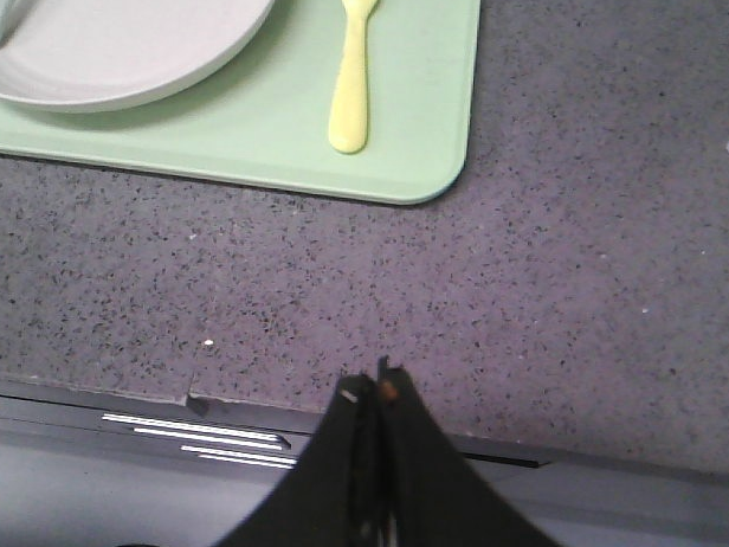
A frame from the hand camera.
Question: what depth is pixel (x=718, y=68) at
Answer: 0.352 metres

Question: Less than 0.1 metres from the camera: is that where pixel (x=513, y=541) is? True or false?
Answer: True

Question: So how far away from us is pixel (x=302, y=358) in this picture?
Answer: 0.285 metres

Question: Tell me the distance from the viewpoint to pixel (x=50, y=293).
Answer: 0.299 metres

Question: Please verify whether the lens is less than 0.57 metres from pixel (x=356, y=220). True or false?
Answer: True

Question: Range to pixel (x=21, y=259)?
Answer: 0.306 metres

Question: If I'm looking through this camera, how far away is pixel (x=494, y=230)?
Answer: 0.311 metres

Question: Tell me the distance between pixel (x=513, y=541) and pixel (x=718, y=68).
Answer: 0.382 metres

